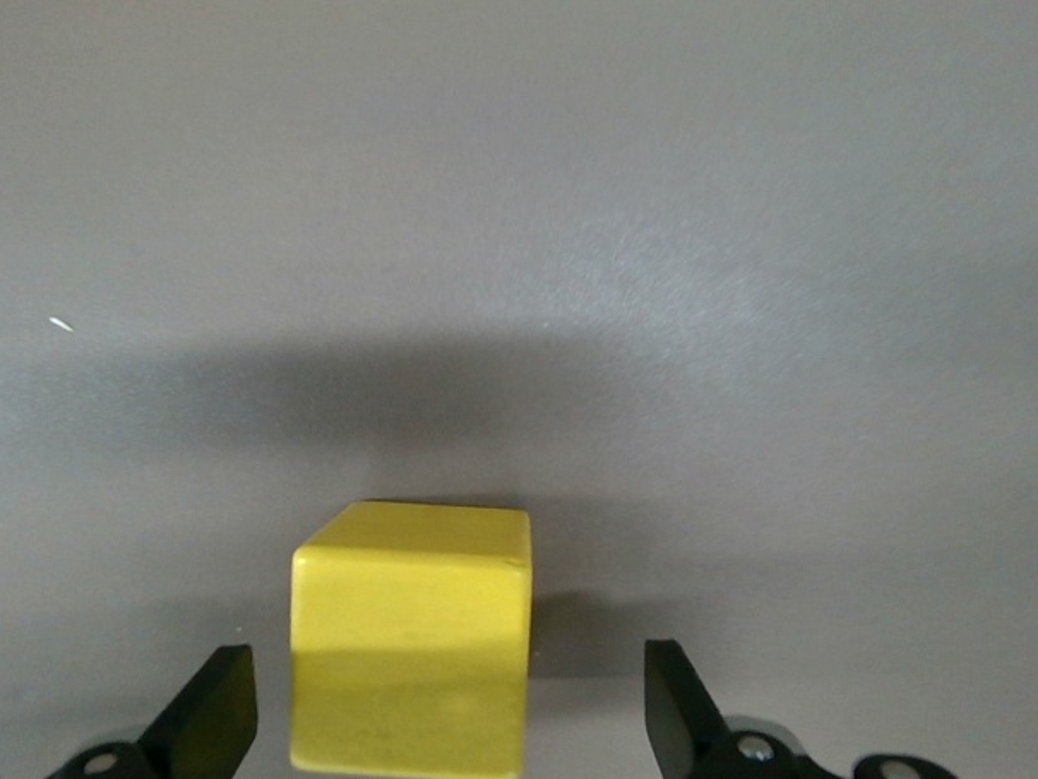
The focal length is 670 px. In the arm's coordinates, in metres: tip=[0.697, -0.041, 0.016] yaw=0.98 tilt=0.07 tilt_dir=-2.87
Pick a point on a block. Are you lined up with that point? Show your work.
Block: pixel (413, 658)
Where the gripper would land: (450, 654)
Error right in the picture: about -0.004 m
Error up in the picture: about 0.010 m
Picture right, in the arm's axes = (cos(yaw), sin(yaw)) = (cos(0.98), sin(0.98)) = (0.557, 0.830)
Picture up, in the arm's axes = (-sin(yaw), cos(yaw)) = (-0.830, 0.557)
Move = error right * picture right + error up * picture up = -0.004 * (0.557, 0.830) + 0.010 * (-0.830, 0.557) = (-0.011, 0.002) m
Goal = tip + move = (0.697, -0.041) + (-0.011, 0.002) = (0.686, -0.039) m
Distance to move = sqrt((-0.011)^2 + 0.002^2) = 0.011 m
Lined up (within 0.02 m)? 0.011 < 0.02, so yes
